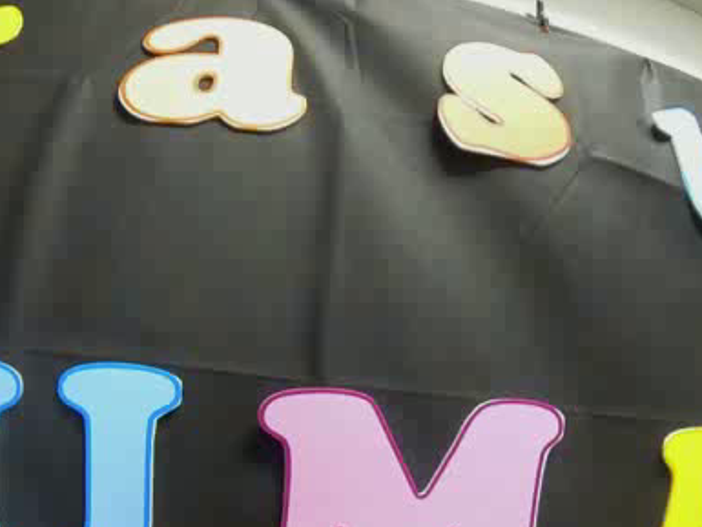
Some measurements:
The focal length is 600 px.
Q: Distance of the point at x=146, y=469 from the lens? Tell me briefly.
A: Around 54.3 centimetres.
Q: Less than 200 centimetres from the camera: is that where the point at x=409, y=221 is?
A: Yes.
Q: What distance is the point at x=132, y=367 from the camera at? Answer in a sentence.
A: It's roughly 57.4 centimetres from the lens.
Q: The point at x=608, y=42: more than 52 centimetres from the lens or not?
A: Yes.
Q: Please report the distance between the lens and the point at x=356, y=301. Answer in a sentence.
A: The camera is 66.7 centimetres from the point at x=356, y=301.
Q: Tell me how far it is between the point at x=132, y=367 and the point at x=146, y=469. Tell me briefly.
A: Somewhere around 12.5 centimetres.
